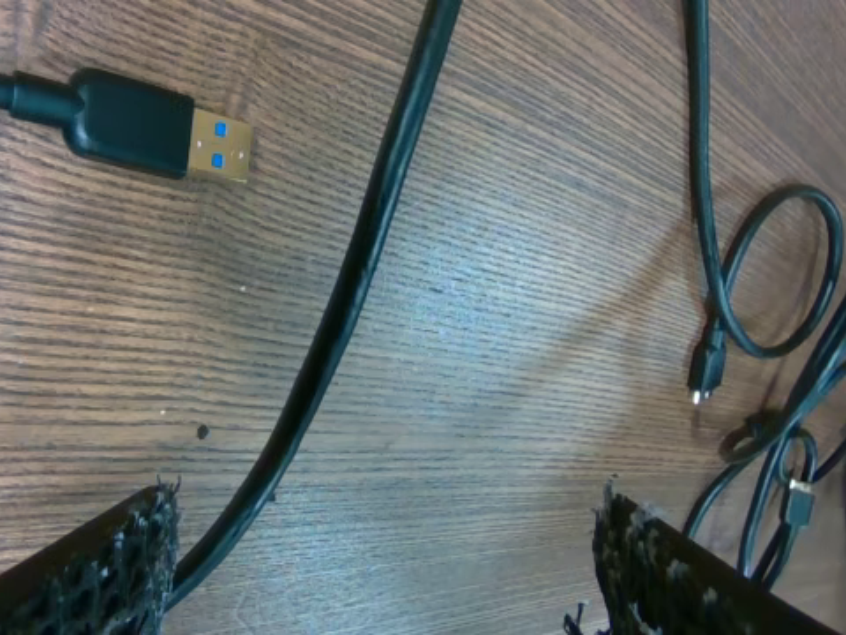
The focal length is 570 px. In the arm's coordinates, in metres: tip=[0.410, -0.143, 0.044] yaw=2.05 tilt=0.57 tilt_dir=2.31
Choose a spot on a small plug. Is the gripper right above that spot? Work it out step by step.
Small plug: pixel (709, 353)
Where the gripper would land: (270, 393)
Offset right in the image: about 0.191 m
Offset up in the image: about -0.026 m (measured in the arm's xy plane; from this camera angle, the point appears above the landing spot)
Image right, in the arm's axes = (cos(yaw), sin(yaw)) = (cos(2.05), sin(2.05)) = (-0.461, 0.887)
Image up, in the arm's axes = (-sin(yaw), cos(yaw)) = (-0.887, -0.461)
Move = offset right * image right + offset up * image up = 0.191 * (-0.461, 0.887) + (-0.026) * (-0.887, -0.461) = (-0.065, 0.181) m
Goal = tip + move = (0.410, -0.143) + (-0.065, 0.181) = (0.345, 0.038) m
Length of the move = sqrt((-0.065)^2 + 0.181^2) = 0.192 m
Lined up (within 0.02 m)? 0.192 >= 0.02, so no
